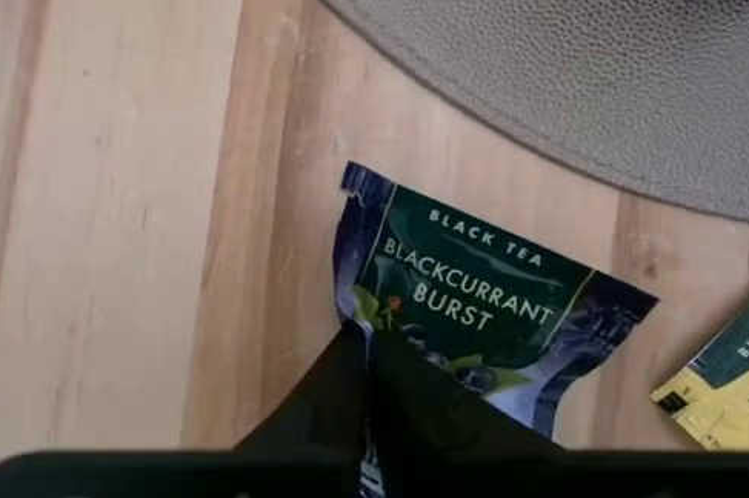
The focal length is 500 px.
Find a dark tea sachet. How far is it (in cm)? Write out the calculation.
Location: (517, 318)
Endpoints: (337, 235), (597, 365)
Apparent size = √((597 − 337)² + (365 − 235)²) = 291 px
Actual size ≈ 6.1 cm
Depth = focal length × actual size ÷ apparent size = 500 × 6.1 ÷ 291 = 10.5 cm
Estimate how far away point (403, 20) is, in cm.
11.1
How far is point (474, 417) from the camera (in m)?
0.07
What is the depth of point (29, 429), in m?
0.11
